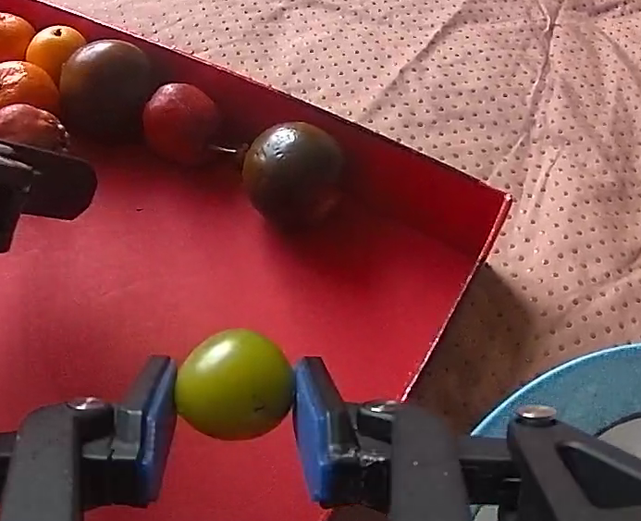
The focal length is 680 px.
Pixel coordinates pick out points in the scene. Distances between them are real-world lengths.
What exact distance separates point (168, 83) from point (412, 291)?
0.131 meters

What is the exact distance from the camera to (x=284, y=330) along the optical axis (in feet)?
0.741

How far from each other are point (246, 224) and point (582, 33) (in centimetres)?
23.0

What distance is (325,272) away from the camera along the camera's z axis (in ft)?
0.793

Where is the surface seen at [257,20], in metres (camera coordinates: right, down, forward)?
(-0.031, -0.122, 0.338)

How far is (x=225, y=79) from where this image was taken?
0.262 m

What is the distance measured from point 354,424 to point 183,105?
0.583ft

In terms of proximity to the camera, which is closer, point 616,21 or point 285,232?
point 285,232

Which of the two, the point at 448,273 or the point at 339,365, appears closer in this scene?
the point at 339,365

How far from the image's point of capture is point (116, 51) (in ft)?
0.847

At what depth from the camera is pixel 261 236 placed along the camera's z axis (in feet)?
0.820

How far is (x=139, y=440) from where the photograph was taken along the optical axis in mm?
99

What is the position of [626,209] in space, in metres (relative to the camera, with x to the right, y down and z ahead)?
(0.131, -0.020, 0.275)

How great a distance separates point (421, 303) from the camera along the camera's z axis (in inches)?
9.31

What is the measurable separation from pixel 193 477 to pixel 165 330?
0.053 metres

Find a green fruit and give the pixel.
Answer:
(235,396)

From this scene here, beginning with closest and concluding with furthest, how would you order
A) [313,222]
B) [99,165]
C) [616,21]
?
[313,222] < [99,165] < [616,21]

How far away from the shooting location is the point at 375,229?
0.837ft
